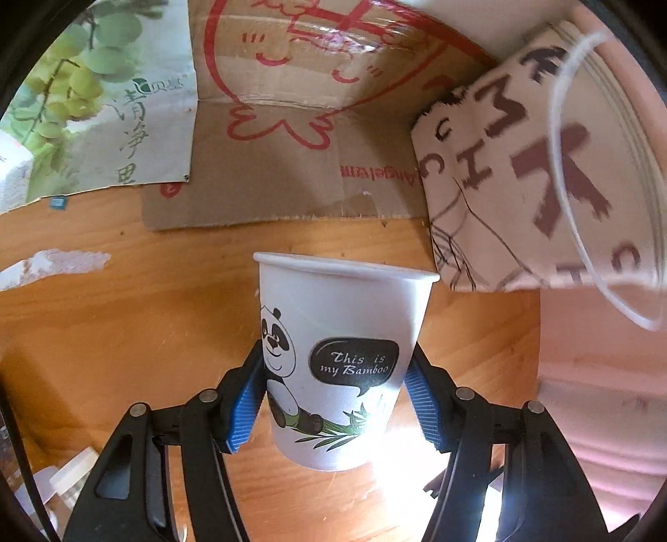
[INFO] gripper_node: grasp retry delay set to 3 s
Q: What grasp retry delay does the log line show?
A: 3 s
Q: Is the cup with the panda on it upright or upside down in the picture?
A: It is upright, with its rim at the top.
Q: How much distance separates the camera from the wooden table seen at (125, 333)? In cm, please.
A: About 10.9 centimeters
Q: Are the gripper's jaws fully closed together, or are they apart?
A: Apart, around the cup
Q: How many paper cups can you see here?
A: Just one
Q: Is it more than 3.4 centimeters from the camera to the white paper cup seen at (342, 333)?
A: Yes
